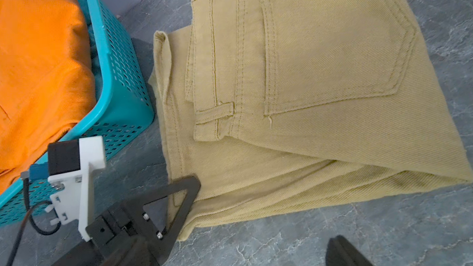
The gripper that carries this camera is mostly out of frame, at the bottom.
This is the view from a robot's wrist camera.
Lining my fingers up with the basket seen at (x=122, y=115) takes a sideways move of 0.132 m to the left.
Counting only the direction the gripper points, the basket seen at (x=122, y=115) is ahead of the jaw tips by 0.180 m.
